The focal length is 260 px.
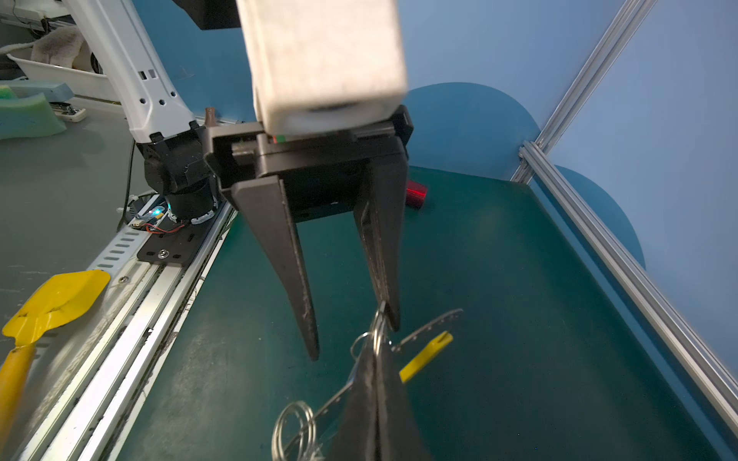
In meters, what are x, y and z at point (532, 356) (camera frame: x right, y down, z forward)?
(0.248, 0.199, 0.393)

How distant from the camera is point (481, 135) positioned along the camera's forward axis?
69.5 centimetres

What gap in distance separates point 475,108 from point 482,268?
380mm

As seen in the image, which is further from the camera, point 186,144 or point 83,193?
point 83,193

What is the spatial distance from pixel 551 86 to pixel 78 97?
114.3 cm

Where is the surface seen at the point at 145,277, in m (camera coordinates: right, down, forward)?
(-0.316, 0.081, 0.364)

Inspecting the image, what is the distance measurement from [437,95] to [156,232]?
623mm

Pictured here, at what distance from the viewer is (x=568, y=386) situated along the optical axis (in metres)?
0.372

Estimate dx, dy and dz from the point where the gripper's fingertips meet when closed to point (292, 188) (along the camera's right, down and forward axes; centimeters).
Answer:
(-4.1, -6.4, 4.1)

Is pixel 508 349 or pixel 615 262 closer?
pixel 508 349

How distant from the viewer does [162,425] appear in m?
0.265

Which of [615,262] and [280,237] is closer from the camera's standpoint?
[280,237]

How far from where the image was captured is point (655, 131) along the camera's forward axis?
47.7cm

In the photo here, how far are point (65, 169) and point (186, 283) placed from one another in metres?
0.346

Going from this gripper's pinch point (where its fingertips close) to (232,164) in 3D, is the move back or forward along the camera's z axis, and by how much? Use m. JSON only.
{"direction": "forward", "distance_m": 0.041}

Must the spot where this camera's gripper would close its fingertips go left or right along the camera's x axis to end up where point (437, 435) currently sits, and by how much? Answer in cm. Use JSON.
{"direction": "right", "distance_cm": 7.9}

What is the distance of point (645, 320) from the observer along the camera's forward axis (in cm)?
43.9

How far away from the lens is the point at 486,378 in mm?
358

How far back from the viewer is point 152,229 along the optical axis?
1.353ft

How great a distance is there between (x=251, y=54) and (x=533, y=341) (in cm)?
50.5

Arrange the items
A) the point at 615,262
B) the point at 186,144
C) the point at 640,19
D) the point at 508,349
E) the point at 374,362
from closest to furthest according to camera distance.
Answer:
the point at 374,362, the point at 186,144, the point at 508,349, the point at 615,262, the point at 640,19

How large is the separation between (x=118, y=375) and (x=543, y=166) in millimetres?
855

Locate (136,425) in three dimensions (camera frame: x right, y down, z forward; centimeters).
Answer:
(-23.6, 19.8, 26.2)

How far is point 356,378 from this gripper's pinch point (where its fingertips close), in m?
0.014

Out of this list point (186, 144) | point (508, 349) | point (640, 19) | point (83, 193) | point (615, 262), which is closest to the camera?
point (186, 144)

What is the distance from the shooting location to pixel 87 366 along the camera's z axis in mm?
286

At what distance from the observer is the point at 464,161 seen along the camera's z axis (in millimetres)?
744
